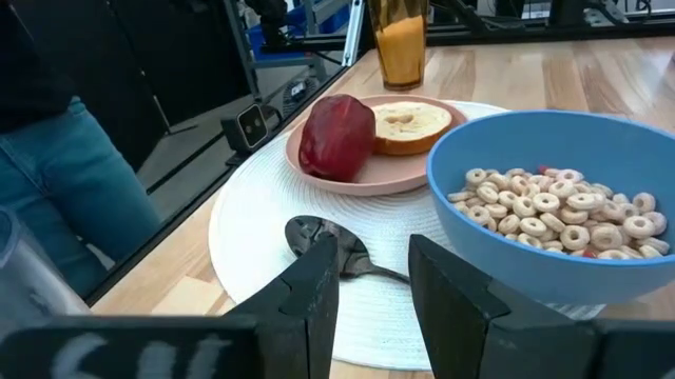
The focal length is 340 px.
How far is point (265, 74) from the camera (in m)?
3.302
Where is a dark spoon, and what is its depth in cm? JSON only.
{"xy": [306, 226], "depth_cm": 28.0}
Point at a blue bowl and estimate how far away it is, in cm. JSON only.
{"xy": [605, 146], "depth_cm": 23.6}
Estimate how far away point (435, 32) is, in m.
0.732
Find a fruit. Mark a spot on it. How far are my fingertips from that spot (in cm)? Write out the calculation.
Where the fingertips would meet: pixel (371, 249), depth ~ 10.9 cm
Fruit: pixel (339, 132), depth ~ 30.0 cm
Forward = object depth - fingertip depth = 30.0 - 10.9 = 19.1 cm
Right of the fingertips ~ -1.0 cm
Down from the fingertips ~ -7.1 cm
Distance = sqrt(forward**2 + right**2 + down**2) = sqrt(19.1**2 + (-1.0)**2 + (-7.1)**2) = 20.4 cm
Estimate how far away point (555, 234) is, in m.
0.202
